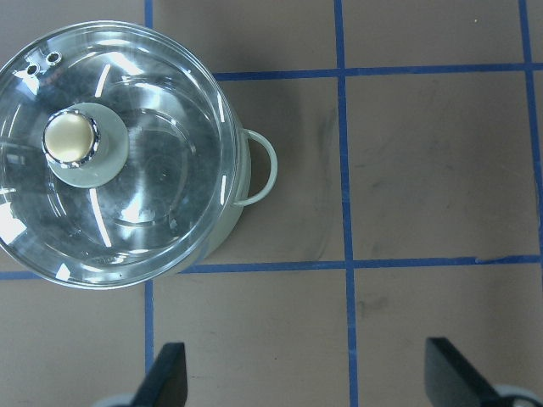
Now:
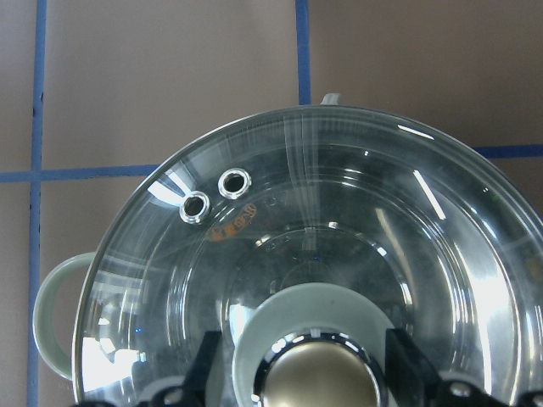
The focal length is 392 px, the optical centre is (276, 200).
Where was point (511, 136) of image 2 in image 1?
[280, 65]
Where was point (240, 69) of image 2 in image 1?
[105, 15]
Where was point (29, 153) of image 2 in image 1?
out of view
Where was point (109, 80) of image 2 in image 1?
[13, 21]
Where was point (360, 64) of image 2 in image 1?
[186, 15]
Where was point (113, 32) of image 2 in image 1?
out of view
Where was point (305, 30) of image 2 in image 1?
out of view
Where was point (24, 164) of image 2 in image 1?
out of view
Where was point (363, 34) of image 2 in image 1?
out of view
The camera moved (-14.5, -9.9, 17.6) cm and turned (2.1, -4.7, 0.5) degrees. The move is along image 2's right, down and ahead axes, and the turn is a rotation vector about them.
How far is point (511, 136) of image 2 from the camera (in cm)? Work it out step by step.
Match in image 1: (280, 65)
Lens distortion: small
Corrected for the turn = (280, 65) rotated by (-2.1, 4.7, -0.5) degrees = (311, 80)
Parallax in x = 311 - 511 = -200 px
Pixels from centre = 311 - 276 = 35 px
Depth = (focal length · move right - pixels from centre · move ahead) / parallax = (392 · (-14.5) - 35 · 17.6) / (-200) = (-5684 - 616) / (-200) = -6300 / (-200) = 31.5 cm
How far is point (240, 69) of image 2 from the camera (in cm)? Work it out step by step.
Match in image 1: (105, 15)
Lens distortion: small
Corrected for the turn = (105, 15) rotated by (-2.1, 4.7, -0.5) degrees = (143, 39)
Parallax in x = 143 - 240 = -97 px
Pixels from centre = 143 - 276 = -133 px
Depth = (focal length · move right - pixels from centre · move ahead) / parallax = (392 · (-14.5) - (-133) · 17.6) / (-97) = (-5684 - (-2340.8)) / (-97) = -3343.2 / (-97) = 34.5 cm
